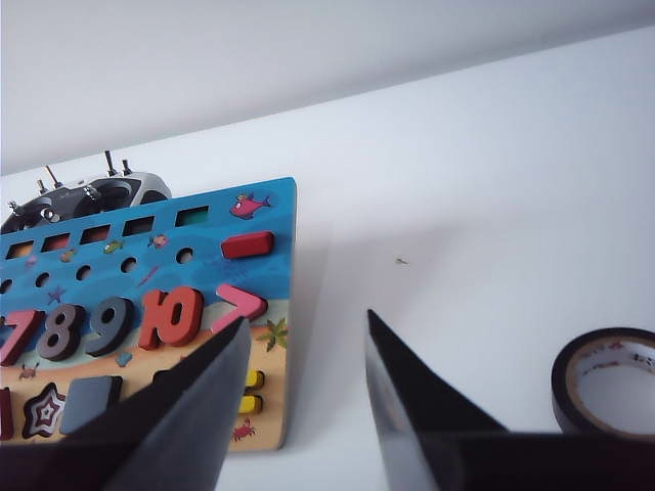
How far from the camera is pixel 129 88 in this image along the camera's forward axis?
2.044 feet

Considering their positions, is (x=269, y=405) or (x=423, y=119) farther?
(x=423, y=119)

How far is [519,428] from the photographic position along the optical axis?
8.87 inches

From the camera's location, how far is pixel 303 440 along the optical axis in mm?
250

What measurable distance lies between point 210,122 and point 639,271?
542 mm

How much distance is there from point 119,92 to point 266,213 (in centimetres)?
43.3

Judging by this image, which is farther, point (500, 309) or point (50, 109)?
point (50, 109)

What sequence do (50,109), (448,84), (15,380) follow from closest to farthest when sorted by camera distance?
(15,380), (448,84), (50,109)

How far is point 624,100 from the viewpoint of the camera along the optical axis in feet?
1.297

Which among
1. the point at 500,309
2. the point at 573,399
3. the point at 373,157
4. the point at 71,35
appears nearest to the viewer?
the point at 573,399

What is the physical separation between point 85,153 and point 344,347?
60.0 centimetres

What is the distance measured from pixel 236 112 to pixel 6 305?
0.376 m

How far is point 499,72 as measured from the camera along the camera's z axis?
0.497m

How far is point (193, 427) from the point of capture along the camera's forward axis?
0.095 m

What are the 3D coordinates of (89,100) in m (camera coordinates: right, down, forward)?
(-0.334, -0.196, 0.641)

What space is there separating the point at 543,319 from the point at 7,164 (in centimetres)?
80.3

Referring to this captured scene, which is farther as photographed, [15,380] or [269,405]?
[15,380]

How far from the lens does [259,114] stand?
62.6 cm

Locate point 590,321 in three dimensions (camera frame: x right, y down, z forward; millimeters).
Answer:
(140, 43, 255)

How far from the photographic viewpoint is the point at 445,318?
283 millimetres

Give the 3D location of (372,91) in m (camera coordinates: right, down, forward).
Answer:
(0.046, -0.183, 0.560)

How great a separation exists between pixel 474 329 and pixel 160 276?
0.679 ft

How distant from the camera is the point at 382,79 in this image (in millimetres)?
572
